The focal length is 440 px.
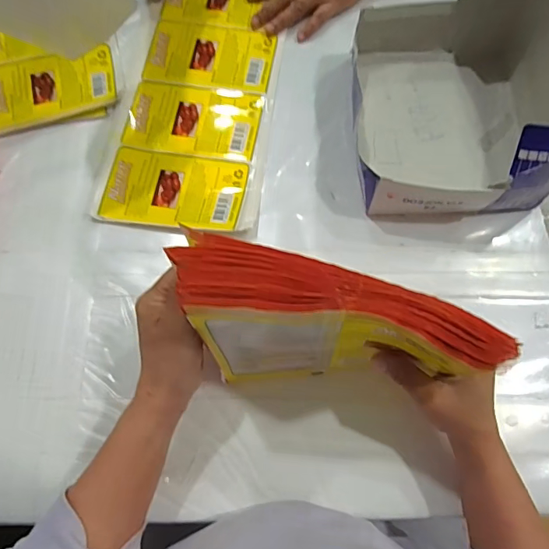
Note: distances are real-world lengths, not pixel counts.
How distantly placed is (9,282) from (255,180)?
261 mm

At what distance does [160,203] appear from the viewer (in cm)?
46.2

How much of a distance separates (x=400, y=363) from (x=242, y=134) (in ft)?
0.977

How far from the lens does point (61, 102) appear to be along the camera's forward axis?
20.03 inches

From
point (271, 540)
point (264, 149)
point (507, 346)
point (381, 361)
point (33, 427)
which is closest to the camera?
point (507, 346)

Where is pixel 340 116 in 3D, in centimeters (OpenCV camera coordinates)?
(7.1, -16.4, 48.7)

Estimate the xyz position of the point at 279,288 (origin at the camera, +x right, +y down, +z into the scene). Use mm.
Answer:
(3, 8, 238)

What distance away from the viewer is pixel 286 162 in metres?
0.473

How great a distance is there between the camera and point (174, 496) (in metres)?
0.362

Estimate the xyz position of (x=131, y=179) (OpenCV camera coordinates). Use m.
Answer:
(-0.145, -0.095, 0.471)

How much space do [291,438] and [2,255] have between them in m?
0.336

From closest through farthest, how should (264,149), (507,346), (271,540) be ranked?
(507,346), (271,540), (264,149)

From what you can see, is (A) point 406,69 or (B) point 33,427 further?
(A) point 406,69

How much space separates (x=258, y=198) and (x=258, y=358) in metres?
0.171

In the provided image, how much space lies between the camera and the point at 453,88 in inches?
19.40

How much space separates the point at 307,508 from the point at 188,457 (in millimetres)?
111

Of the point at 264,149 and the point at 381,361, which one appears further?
the point at 264,149

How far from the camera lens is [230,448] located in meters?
0.377

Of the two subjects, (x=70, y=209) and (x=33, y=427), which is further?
(x=70, y=209)

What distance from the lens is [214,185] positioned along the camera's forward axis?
1.530ft

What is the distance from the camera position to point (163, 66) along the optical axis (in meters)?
0.522

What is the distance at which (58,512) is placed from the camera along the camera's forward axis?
0.969 feet

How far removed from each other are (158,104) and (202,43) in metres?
0.092
